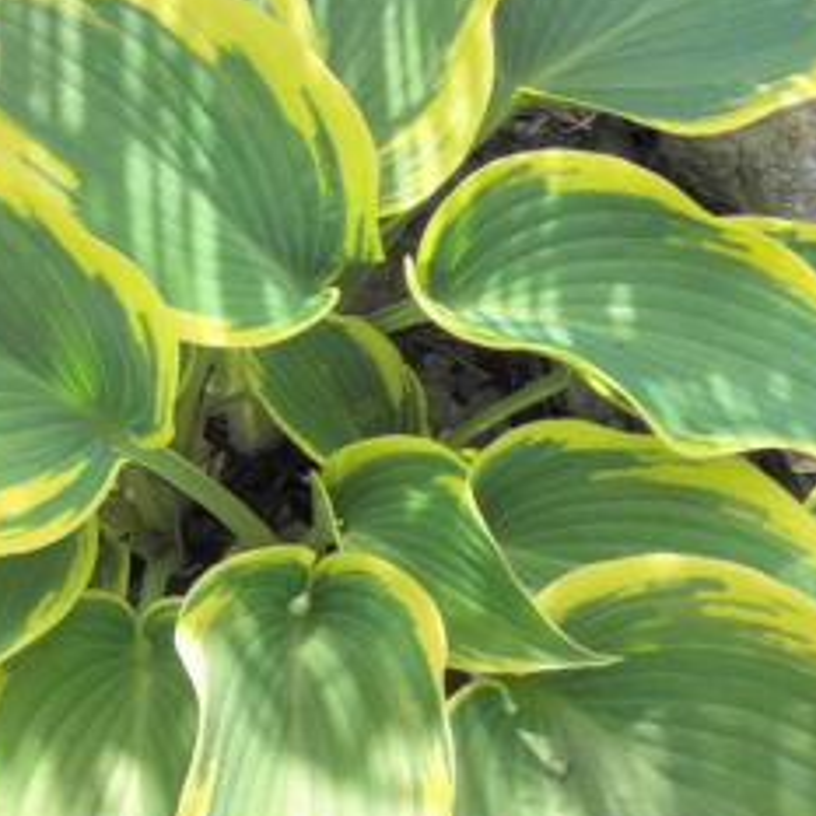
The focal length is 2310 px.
How far from the camera would you say the spot at (x=576, y=520) is? Answer in mm.
=> 937 mm
Would you say the spot at (x=19, y=376) lies more than 490 mm from where the camera is?
=> yes
What is the Euclidean distance between the leaf stem at (x=208, y=495) and the spot at (x=576, y=520)? Answer in mm.
=> 150 mm
the depth at the spot at (x=40, y=313)? Answer in mm.
=> 831 mm
distance from camera to the leaf stem at (x=208, y=495)? Answer in mm.
=> 940 mm
Please tell me the depth of the spot at (x=26, y=579) as seen from the camera. Answer in mm.
=> 893 mm
